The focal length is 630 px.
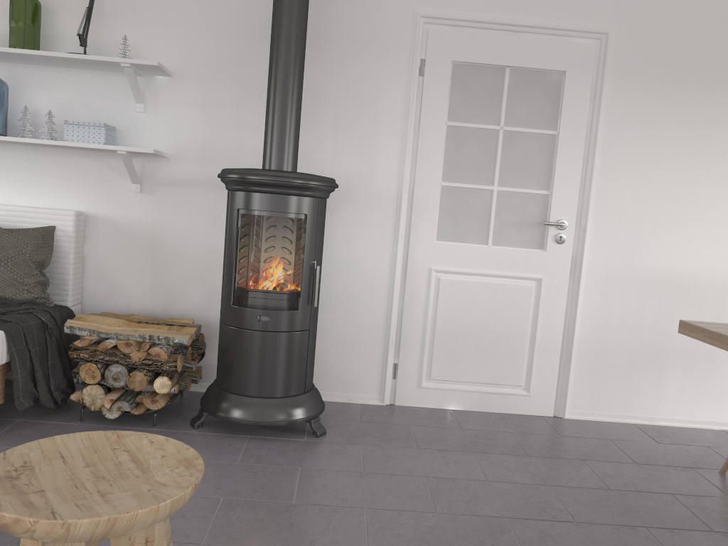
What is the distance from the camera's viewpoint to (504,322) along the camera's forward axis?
11.2ft

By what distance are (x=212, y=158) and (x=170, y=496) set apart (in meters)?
2.37

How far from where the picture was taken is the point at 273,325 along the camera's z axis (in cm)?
278

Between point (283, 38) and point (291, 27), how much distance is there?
0.20 feet

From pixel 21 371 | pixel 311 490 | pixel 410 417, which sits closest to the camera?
pixel 311 490

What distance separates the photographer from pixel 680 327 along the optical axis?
225 centimetres

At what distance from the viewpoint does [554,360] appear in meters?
3.45

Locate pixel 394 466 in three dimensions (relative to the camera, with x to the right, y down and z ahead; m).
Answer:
(0.13, 0.80, 2.61)

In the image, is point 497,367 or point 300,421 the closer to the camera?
point 300,421

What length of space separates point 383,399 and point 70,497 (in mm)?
2355

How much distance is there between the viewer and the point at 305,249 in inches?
111

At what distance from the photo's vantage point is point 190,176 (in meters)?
3.30

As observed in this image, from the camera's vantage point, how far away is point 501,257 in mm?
3384

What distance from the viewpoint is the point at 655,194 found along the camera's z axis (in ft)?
11.0

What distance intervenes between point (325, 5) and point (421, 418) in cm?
218

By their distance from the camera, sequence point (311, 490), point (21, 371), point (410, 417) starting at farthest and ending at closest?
point (410, 417) → point (21, 371) → point (311, 490)

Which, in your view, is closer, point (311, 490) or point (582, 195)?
point (311, 490)

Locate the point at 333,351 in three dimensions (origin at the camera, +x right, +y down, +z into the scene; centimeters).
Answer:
(-16, 42, 341)

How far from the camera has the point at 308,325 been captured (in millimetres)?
2891

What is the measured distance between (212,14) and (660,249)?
266cm

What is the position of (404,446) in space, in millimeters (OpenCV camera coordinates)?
(185, 784, 2854)

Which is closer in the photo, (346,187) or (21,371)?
(21,371)

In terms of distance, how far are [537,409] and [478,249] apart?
3.11 feet
